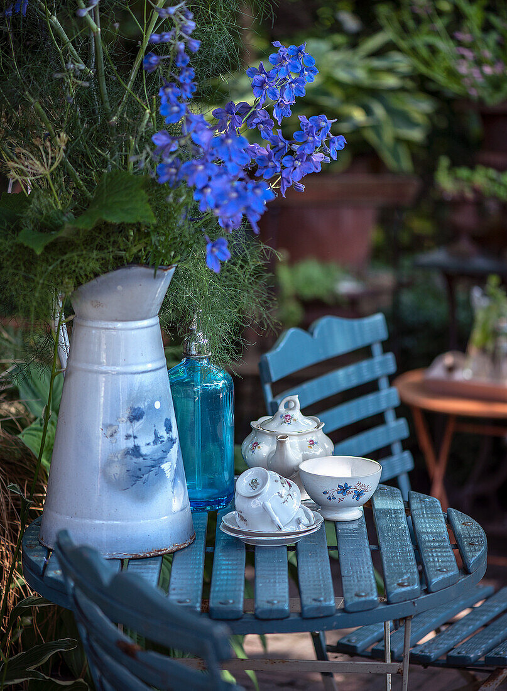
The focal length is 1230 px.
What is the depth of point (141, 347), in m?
1.690
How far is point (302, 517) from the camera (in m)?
1.754
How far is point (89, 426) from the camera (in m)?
1.673
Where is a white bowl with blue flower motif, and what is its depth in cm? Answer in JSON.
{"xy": [340, 484], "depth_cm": 178.5}
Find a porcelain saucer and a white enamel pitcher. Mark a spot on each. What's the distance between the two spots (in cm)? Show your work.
Porcelain saucer: at (269, 540), depth ≈ 172.1 cm
White enamel pitcher: at (118, 426), depth ≈ 167.0 cm
Difference in the image plane ≈ 26.3 cm
Depth difference = 172.1 - 167.0 = 5.1 cm
Total distance = √(difference in the image plane² + depth difference²) = √(26.3² + 5.1²) = 26.8 cm
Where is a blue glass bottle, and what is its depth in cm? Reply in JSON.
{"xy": [203, 423], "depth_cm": 185.6}
